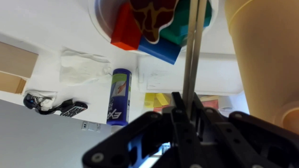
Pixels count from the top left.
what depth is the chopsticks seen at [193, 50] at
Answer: 5.3in
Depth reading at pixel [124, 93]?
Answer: 16.1in
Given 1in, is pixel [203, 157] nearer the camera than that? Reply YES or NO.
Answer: NO
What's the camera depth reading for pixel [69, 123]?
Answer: 104.3in
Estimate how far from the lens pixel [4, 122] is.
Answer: 79.0in
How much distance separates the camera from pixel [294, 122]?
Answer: 5.4in
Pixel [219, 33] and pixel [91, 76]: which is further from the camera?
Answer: pixel [91, 76]
